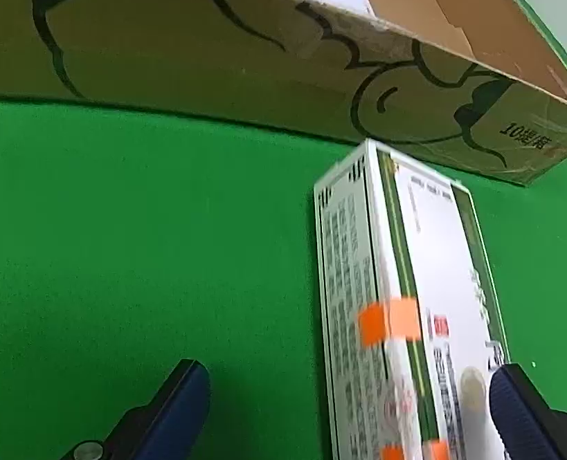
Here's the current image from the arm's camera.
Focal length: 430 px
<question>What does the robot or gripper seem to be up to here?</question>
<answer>Picking up or placing a box</answer>
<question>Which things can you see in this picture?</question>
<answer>I can see a long printed carton, part of an open cardboard box, a green surface and dark gripper fingers.</answer>
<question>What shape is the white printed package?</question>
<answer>A long rectangular box</answer>
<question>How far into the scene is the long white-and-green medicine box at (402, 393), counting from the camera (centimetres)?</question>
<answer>10.5</answer>
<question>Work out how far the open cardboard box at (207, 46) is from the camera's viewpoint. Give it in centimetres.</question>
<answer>14.3</answer>
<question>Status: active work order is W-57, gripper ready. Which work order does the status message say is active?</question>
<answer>The active work order is W-57.</answer>
